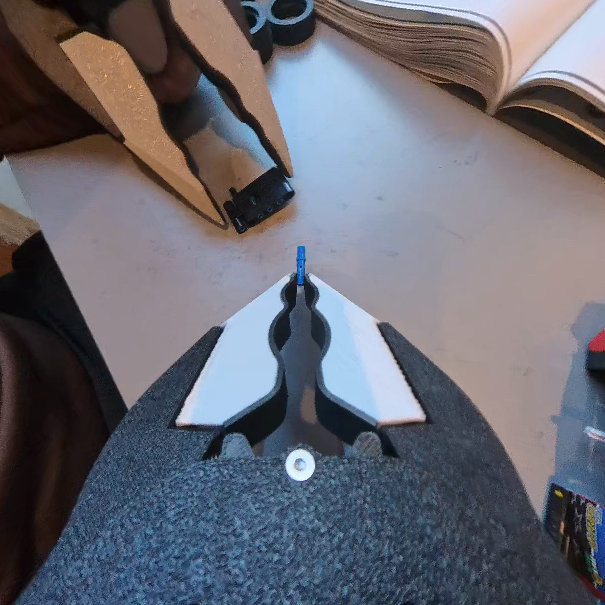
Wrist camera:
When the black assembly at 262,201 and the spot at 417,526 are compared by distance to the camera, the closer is the spot at 417,526.
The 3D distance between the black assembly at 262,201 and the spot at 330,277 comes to 7.1 cm.
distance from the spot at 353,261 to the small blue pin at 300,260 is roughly 3.7 cm
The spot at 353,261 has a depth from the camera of 16.6 cm.
